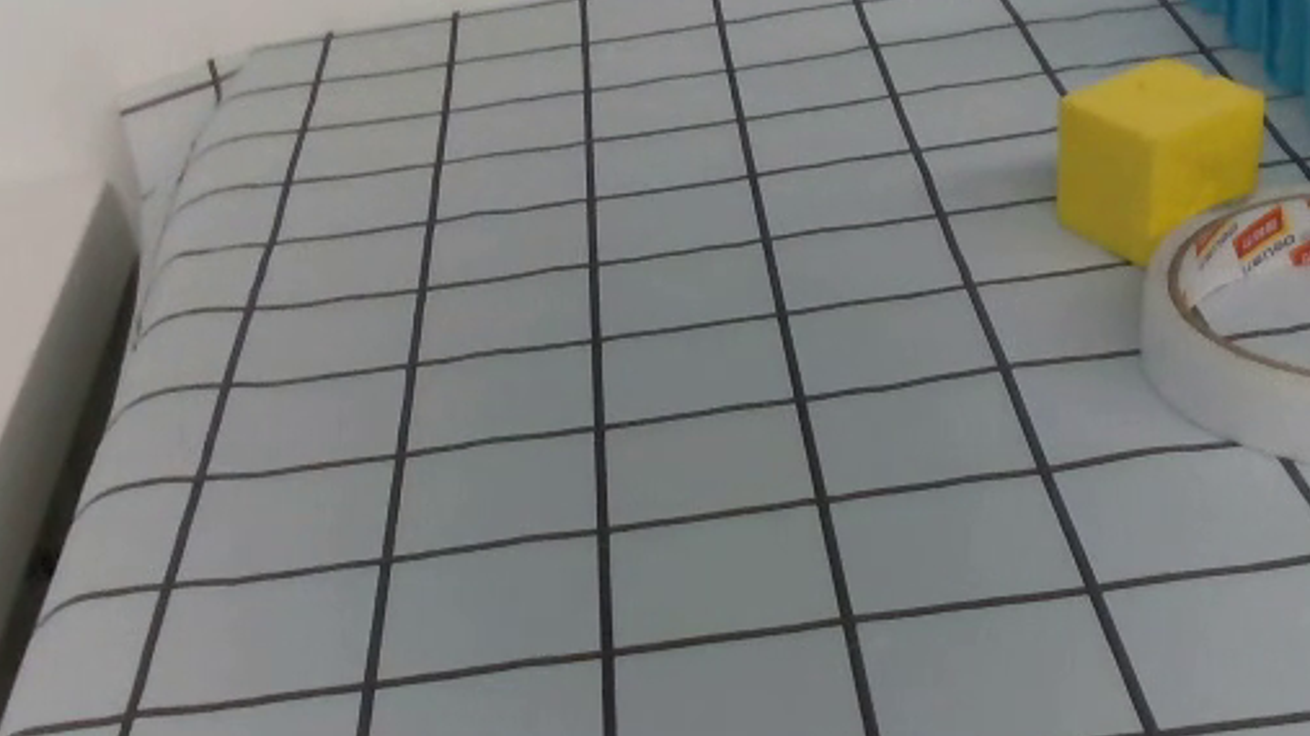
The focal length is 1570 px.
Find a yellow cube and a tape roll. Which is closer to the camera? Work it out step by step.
Yellow cube: pixel (1158, 140), depth ≈ 40.1 cm
Tape roll: pixel (1267, 404), depth ≈ 35.3 cm
Compare the depths: 35.3 < 40.1
Closer: tape roll
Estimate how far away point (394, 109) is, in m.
0.579
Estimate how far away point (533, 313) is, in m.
0.451
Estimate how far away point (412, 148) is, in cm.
55.0
